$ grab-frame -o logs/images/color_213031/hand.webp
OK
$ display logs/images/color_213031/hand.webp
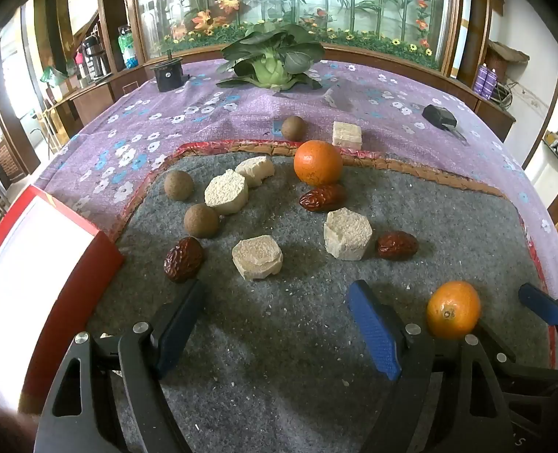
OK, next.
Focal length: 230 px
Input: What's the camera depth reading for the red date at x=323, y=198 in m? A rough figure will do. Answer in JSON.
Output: {"estimate_m": 0.15}
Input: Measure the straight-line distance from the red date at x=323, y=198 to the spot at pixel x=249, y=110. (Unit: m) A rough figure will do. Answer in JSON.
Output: {"estimate_m": 0.16}
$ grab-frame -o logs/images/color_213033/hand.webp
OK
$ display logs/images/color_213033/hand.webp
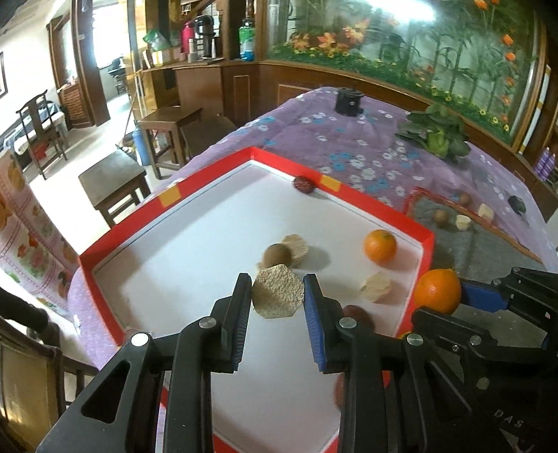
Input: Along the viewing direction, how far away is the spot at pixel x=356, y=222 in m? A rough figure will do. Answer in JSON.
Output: {"estimate_m": 0.25}
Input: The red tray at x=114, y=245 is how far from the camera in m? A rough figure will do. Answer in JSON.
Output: {"estimate_m": 0.19}
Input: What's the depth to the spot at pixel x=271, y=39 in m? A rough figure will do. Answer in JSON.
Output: {"estimate_m": 1.10}
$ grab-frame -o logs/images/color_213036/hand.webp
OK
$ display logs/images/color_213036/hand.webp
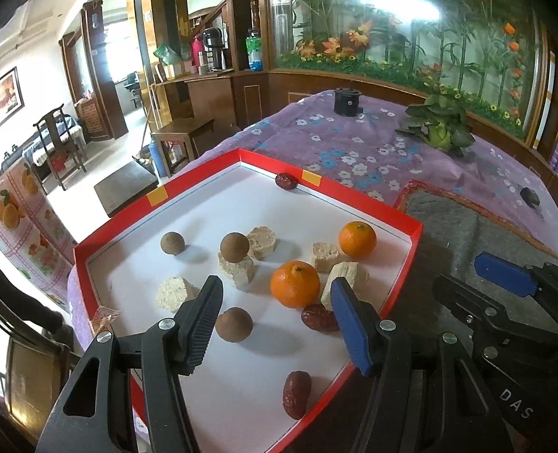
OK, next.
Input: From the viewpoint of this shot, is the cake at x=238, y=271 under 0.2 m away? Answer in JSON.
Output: {"estimate": true}
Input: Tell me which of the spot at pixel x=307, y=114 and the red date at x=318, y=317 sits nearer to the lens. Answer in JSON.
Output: {"estimate": "red date at x=318, y=317"}
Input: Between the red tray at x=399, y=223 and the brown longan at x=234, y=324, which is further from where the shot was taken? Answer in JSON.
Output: {"estimate": "red tray"}
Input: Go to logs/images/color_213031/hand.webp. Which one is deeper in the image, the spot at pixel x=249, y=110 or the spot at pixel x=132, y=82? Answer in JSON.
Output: {"estimate": "spot at pixel x=132, y=82"}
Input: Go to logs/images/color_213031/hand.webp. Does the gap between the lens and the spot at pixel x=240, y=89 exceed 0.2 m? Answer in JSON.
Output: {"estimate": true}
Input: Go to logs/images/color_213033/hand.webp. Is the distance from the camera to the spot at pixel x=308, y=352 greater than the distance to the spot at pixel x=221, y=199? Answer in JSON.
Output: {"estimate": false}
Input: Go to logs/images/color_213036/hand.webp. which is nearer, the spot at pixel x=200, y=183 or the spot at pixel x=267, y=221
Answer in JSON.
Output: {"estimate": "spot at pixel x=267, y=221"}
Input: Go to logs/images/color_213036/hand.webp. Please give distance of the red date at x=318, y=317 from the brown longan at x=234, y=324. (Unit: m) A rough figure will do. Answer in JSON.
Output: {"estimate_m": 0.06}
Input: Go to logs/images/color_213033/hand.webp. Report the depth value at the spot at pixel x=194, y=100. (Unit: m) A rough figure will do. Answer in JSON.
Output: {"estimate_m": 1.39}
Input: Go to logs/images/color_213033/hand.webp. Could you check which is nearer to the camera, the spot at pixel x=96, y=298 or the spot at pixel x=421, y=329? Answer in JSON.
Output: {"estimate": "spot at pixel x=421, y=329"}
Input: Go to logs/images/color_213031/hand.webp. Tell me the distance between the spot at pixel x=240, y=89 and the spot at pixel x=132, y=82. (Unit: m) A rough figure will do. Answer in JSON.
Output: {"estimate_m": 1.26}
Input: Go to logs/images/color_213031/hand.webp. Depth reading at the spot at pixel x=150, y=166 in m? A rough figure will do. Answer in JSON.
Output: {"estimate_m": 0.20}
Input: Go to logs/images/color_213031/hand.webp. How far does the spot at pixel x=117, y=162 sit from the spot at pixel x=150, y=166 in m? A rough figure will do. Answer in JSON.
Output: {"estimate_m": 0.06}
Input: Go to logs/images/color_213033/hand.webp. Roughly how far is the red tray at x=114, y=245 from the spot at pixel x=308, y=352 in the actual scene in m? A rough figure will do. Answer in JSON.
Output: {"estimate_m": 0.21}
